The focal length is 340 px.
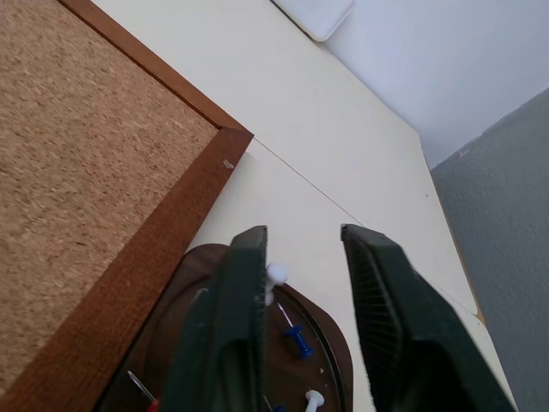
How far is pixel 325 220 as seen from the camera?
232mm

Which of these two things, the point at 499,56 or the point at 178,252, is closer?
the point at 178,252

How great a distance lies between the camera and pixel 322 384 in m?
0.139

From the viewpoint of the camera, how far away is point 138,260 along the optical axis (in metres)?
0.109

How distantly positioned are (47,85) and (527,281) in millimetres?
498

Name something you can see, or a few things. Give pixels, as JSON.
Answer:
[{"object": "tray", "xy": [330, 344]}, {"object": "white pushpin", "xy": [274, 275]}]

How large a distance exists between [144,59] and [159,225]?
10.4 cm

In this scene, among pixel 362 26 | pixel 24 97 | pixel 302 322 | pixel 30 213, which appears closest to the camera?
pixel 30 213

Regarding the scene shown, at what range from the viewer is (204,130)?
0.177 metres

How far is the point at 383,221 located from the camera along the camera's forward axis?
0.957 ft

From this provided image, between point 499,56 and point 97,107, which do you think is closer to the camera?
point 97,107

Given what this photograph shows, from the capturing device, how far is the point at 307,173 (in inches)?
9.99

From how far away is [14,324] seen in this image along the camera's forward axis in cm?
8.0

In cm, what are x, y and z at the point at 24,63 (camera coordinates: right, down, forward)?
(-9.5, -5.5, 12.8)

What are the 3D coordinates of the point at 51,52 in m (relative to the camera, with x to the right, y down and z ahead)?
(-0.093, -0.065, 0.140)

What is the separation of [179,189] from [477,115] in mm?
608

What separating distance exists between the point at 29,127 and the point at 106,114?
3.2 cm

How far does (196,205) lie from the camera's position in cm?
13.8
